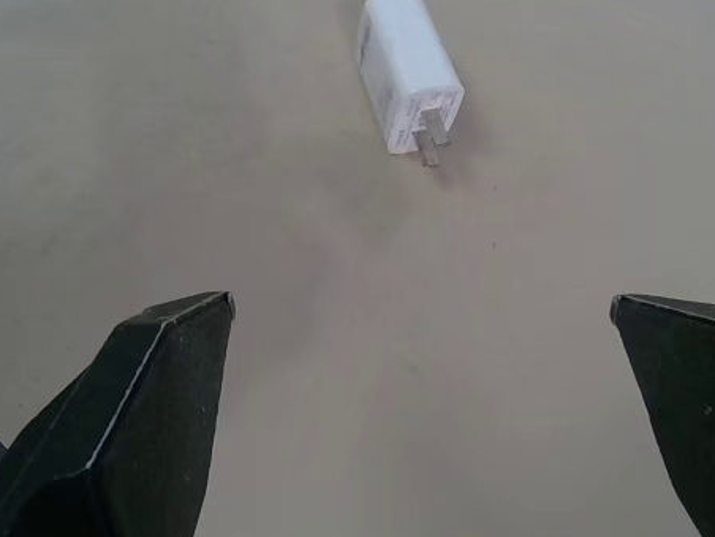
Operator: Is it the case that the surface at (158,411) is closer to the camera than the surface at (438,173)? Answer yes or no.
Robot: Yes
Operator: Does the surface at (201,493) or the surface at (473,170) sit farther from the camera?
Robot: The surface at (473,170)
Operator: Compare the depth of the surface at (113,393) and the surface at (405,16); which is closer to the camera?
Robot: The surface at (113,393)
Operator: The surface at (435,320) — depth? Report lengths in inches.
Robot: 8.3 in
